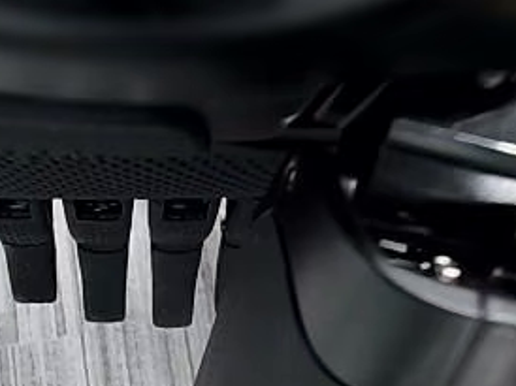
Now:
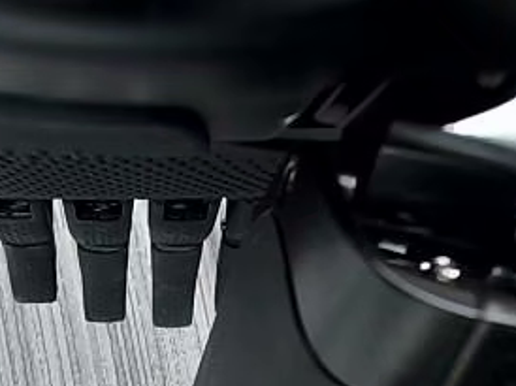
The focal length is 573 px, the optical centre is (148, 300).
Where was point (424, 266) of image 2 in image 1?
on the gripper
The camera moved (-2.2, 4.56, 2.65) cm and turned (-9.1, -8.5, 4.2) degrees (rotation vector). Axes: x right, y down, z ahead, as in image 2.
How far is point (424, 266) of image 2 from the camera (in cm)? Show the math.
Match in image 1: it moves with the camera, so can't triangulate
Depth ≈ 5.7 cm
